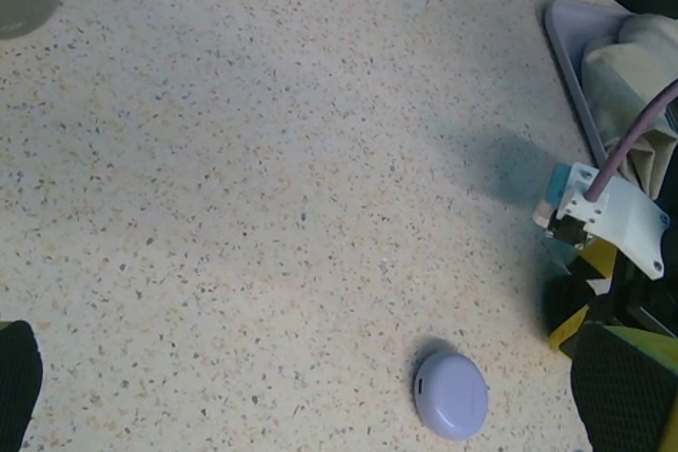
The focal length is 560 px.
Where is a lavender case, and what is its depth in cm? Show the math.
Location: (451, 392)
Edges: (450, 351), (450, 439)
Size in pixels = 439 - 351 = 88 px
Physical size: about 4.9 cm
Distance from the camera = focal length * physical size / size in pixels = 560 * 4.9 / 88 = 31.2 cm
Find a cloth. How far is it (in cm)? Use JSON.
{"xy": [620, 69], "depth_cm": 54.0}
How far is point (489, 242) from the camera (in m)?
0.412
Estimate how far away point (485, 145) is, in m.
0.450
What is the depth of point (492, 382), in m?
0.368
